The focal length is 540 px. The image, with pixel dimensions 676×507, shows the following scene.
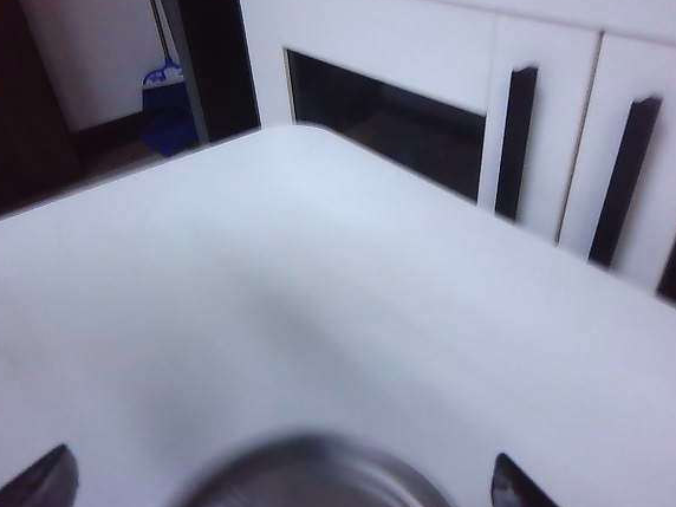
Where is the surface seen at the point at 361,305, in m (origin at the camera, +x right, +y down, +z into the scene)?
(0.013, 0.029, 0.303)

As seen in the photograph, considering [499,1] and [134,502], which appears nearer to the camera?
[134,502]

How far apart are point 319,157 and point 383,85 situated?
0.09m

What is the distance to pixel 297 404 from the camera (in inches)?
9.95

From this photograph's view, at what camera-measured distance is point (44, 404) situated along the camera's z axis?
0.859ft

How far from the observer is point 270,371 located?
26.9 centimetres

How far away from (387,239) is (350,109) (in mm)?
207

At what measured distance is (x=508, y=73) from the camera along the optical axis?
1.178 feet

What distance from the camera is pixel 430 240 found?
13.68 inches

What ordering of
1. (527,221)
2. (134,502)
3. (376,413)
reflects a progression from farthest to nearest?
1. (527,221)
2. (376,413)
3. (134,502)

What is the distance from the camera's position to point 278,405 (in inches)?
9.95

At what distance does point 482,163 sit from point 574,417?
22.1cm

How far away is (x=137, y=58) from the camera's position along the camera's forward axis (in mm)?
2163

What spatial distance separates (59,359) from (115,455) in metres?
0.08

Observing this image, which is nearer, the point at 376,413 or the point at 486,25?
the point at 376,413

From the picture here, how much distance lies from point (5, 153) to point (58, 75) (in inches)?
14.29

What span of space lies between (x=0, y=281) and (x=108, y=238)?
0.07 meters

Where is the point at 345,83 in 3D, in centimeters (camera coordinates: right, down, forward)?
(0.7, -15.9, 50.0)

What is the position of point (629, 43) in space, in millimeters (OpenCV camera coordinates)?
(157, -114, 291)

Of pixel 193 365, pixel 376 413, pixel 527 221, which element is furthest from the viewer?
pixel 527 221

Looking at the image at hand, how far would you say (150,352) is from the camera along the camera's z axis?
0.28 m

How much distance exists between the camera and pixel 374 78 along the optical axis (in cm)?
46.8

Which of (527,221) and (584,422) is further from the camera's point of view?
(527,221)
